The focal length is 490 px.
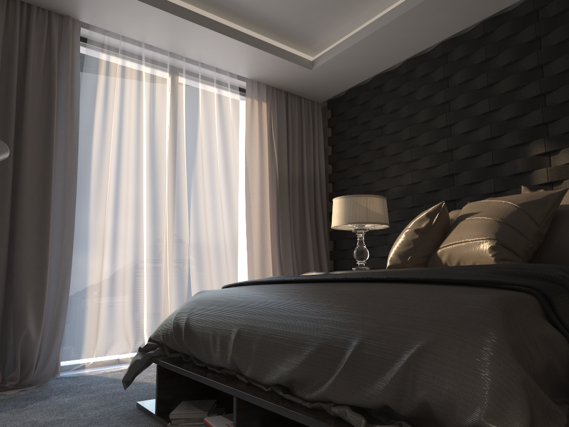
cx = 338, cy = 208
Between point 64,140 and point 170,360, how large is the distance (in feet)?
6.51

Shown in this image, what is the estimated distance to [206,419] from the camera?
5.82 ft

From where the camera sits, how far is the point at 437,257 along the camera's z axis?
2.48m

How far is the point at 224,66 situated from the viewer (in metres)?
4.35

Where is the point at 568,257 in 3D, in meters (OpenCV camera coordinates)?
(1.06, 0.23, 2.25)

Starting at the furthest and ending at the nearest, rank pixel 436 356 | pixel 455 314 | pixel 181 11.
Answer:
pixel 181 11
pixel 455 314
pixel 436 356

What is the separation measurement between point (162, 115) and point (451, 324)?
347cm

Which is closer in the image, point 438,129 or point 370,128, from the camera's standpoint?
point 438,129

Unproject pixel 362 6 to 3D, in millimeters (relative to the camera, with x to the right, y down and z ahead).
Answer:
(185, -1555, 3770)

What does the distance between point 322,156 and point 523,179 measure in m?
2.39

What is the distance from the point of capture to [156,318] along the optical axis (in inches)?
148

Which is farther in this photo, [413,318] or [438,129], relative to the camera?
[438,129]

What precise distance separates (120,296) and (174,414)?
185cm

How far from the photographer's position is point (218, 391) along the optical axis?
2.34 metres

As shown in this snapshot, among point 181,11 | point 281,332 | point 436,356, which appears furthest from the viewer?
point 181,11

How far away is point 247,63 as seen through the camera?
4.31 metres

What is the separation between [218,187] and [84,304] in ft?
4.65

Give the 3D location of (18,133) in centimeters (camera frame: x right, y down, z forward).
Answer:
(-211, -50, 322)

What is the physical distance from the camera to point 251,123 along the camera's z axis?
4592 mm

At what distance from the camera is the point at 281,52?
4.22 m

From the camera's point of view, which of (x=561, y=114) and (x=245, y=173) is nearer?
(x=561, y=114)

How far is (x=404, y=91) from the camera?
427 centimetres

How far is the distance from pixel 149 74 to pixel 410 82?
7.15 ft
